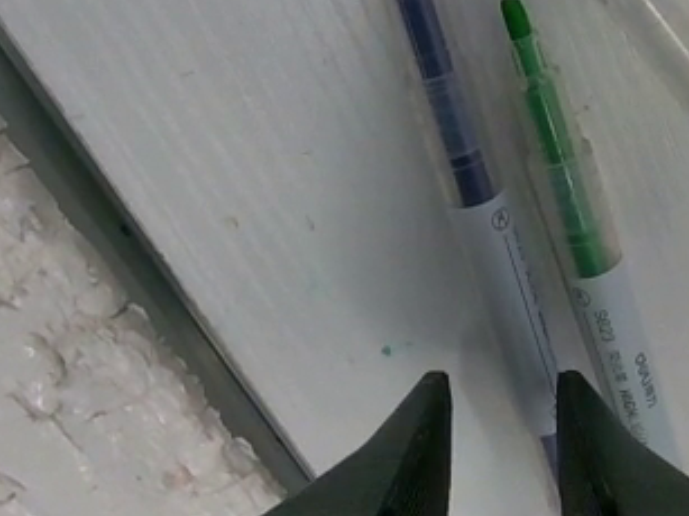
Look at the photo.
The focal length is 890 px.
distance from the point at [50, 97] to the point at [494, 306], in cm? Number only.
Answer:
7.7
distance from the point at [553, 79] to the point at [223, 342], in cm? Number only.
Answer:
7.8
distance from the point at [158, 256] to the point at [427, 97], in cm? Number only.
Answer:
5.7
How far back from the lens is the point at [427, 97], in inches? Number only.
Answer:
5.2
